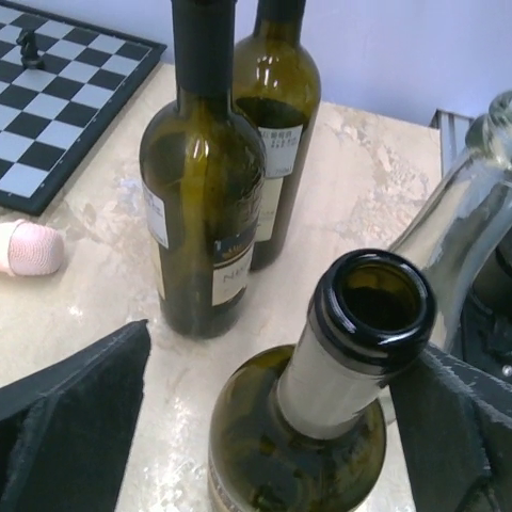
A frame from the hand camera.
The fingertips would draw level with the wine bottle at (275,72) after a forward move of 20 centimetres.
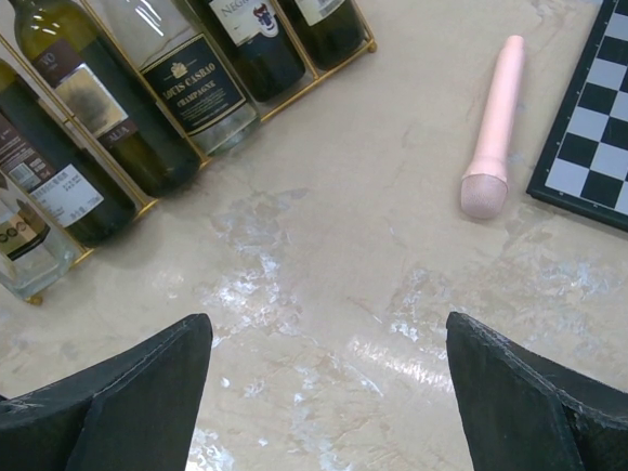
The fingertips would draw level with the pink microphone at (485,188) after a forward move of 29 centimetres.
